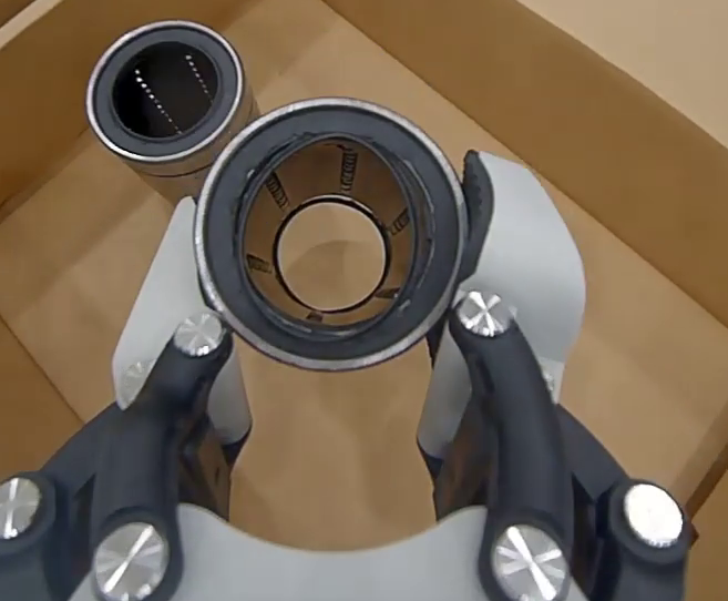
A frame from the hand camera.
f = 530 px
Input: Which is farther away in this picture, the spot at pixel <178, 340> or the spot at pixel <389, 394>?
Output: the spot at pixel <389, 394>
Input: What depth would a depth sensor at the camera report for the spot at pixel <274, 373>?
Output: 21.9 centimetres
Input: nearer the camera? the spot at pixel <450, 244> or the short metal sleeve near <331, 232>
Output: the spot at pixel <450, 244>
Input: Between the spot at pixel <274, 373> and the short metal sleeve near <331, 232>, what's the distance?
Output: 6.1 centimetres
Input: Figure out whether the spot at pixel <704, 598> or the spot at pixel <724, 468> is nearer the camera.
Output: the spot at pixel <704, 598>
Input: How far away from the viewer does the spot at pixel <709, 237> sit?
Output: 19.0 centimetres
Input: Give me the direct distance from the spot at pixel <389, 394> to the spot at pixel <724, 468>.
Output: 13.0 centimetres
